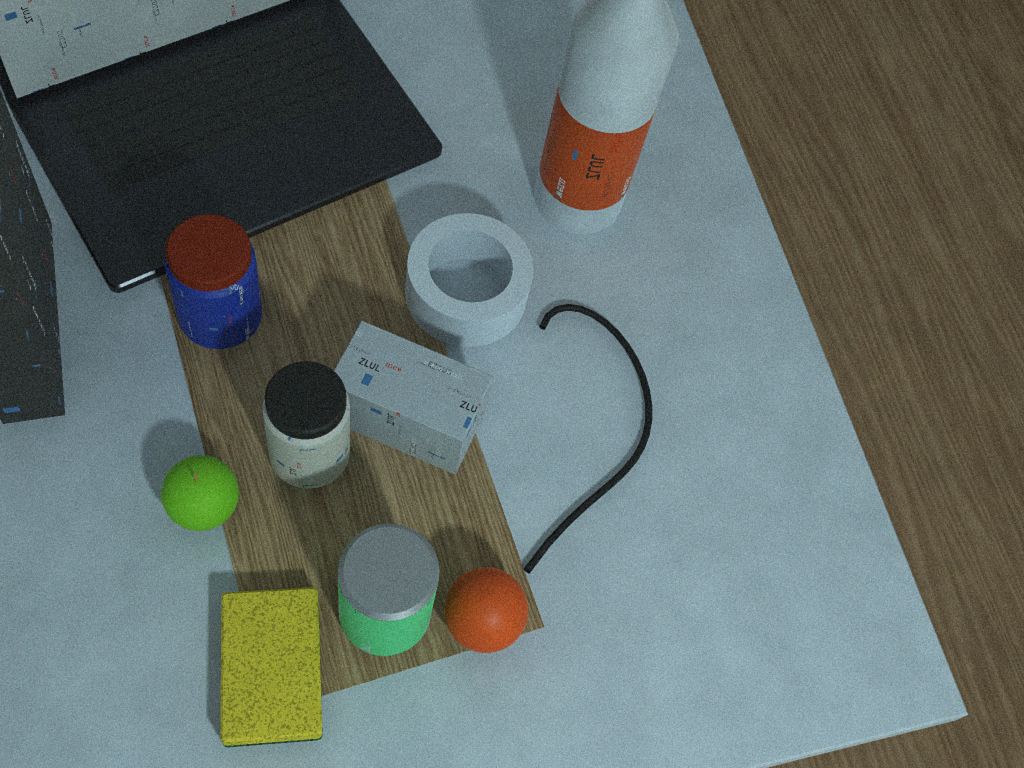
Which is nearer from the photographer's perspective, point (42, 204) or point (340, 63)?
point (42, 204)

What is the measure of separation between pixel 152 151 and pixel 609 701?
65.4 cm

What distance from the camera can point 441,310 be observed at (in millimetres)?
1053

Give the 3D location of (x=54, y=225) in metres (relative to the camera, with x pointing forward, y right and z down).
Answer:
(1.102, -0.419, -0.145)

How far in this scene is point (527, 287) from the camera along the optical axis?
3.525 feet

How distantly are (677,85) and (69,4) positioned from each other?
0.603m

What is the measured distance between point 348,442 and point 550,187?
0.319 metres

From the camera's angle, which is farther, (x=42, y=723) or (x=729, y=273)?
(x=729, y=273)

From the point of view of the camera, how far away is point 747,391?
3.646ft

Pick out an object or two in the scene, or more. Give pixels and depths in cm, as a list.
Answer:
- laptop [200,115]: 116.2 cm
- jar [213,281]: 96.6 cm

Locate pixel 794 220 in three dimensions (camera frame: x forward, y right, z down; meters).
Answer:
(2.062, 0.484, -0.280)

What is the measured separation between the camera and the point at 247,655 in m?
0.922

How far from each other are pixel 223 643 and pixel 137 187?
446 mm

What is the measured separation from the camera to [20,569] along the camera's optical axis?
957 mm

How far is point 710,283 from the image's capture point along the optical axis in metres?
1.160

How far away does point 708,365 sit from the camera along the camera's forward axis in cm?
111.9

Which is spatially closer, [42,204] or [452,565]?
[452,565]

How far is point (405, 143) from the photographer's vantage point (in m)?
1.177
